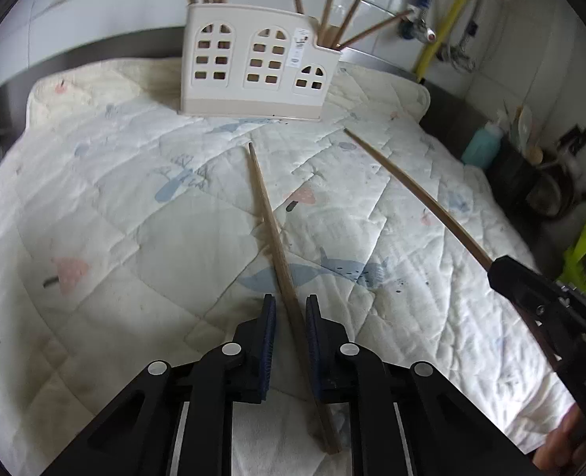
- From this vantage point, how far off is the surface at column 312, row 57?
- 23.3 cm
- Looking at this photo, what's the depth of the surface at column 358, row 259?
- 16.1 cm
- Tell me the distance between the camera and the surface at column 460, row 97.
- 44.2 cm
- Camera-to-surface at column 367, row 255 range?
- 16.5 cm
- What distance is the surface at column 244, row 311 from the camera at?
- 12.0 cm
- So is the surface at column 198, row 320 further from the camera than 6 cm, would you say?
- yes
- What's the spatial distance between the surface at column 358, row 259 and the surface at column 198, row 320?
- 10.8 cm
